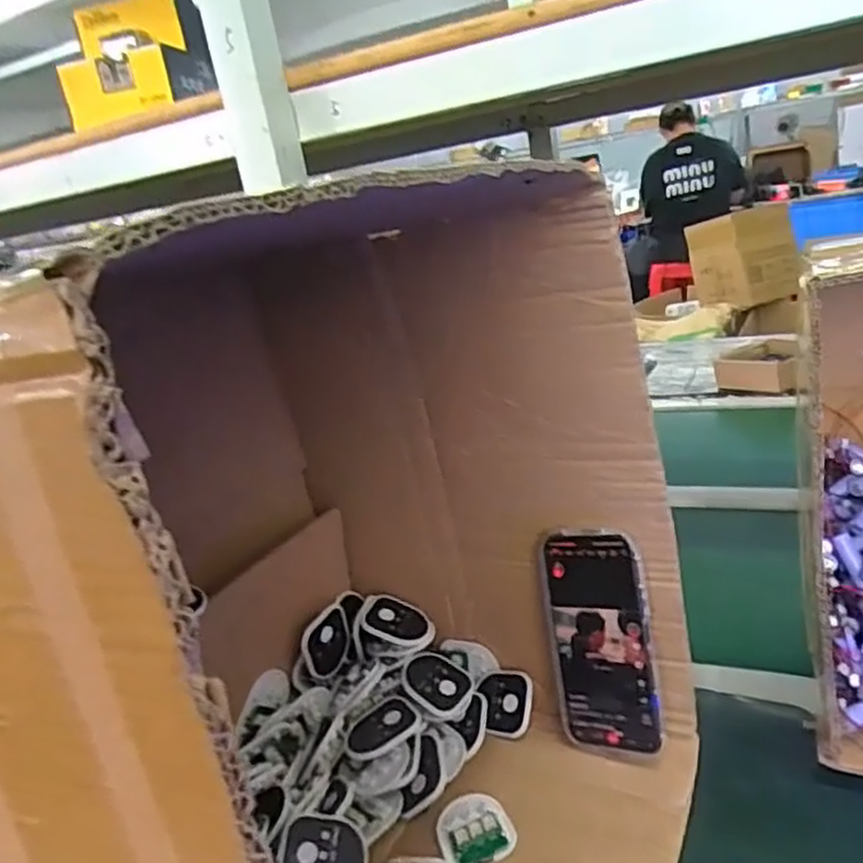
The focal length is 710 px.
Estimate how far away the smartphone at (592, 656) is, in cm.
54.1
